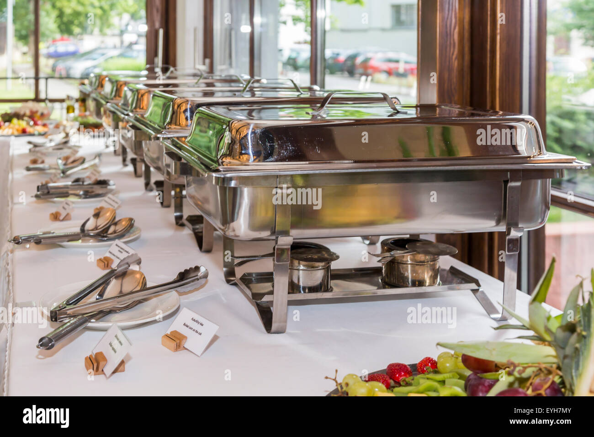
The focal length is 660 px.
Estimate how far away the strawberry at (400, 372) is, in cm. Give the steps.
Edge pixels: (385, 372), (412, 372)
Actual span parallel to the image plane: about 3.5 cm
Apparent span = 412 - 385 = 27 px
Depth = focal length * actual span / apparent span = 660 * 3.5 / 27 = 85.6 cm
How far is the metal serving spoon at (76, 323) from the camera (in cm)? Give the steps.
Edge pixels: (38, 341), (146, 279)
Actual span parallel to the image plane: about 22.1 cm
Apparent span = sqrt((146 - 38)^2 + (341 - 279)^2) = 125 px
Depth = focal length * actual span / apparent span = 660 * 22.1 / 125 = 116.7 cm
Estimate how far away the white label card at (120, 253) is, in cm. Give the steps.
Edge pixels: (111, 267), (134, 250)
Actual span parallel to the image plane: about 6.3 cm
Apparent span = sqrt((134 - 111)^2 + (267 - 250)^2) = 29 px
Depth = focal length * actual span / apparent span = 660 * 6.3 / 29 = 143.4 cm
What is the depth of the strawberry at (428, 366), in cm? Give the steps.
Edge pixels: (416, 365), (437, 365)
Actual span parallel to the image plane: about 2.8 cm
Apparent span = 437 - 416 = 21 px
Depth = focal length * actual span / apparent span = 660 * 2.8 / 21 = 88.0 cm
